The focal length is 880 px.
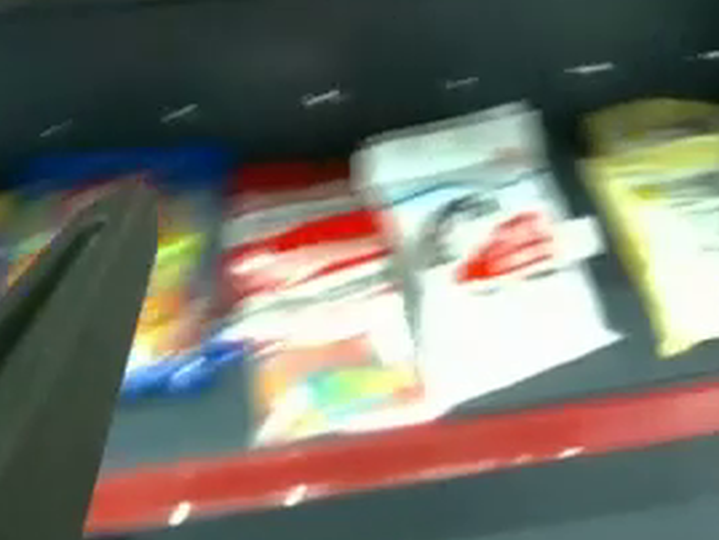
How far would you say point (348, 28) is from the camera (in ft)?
2.28

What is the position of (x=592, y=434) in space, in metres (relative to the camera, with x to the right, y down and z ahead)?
(0.167, 0.119, 0.623)

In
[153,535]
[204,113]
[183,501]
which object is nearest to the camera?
[183,501]

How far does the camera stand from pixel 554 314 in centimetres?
62.6

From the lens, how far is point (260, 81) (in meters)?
0.72

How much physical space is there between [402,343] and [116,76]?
1.020ft

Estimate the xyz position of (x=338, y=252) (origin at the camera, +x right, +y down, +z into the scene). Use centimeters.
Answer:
(-1.6, -1.2, 64.2)

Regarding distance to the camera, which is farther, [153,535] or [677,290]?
[153,535]

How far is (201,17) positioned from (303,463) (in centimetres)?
34.0

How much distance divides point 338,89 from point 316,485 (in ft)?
1.07

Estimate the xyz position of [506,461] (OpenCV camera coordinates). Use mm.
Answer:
(105, 137, 624)

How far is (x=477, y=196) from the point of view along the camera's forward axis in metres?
0.67

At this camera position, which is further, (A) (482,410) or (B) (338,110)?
(B) (338,110)

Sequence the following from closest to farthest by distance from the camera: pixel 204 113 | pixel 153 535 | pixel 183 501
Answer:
pixel 183 501, pixel 204 113, pixel 153 535

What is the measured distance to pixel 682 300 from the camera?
0.63m

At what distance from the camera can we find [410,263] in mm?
646

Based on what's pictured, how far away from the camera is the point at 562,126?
2.555 feet

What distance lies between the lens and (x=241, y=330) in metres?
0.64

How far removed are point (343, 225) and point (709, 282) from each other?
277 mm

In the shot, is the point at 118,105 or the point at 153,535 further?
the point at 153,535

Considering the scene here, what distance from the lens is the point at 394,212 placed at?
665mm

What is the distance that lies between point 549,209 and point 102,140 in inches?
14.62

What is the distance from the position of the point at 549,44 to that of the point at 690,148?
15.0cm
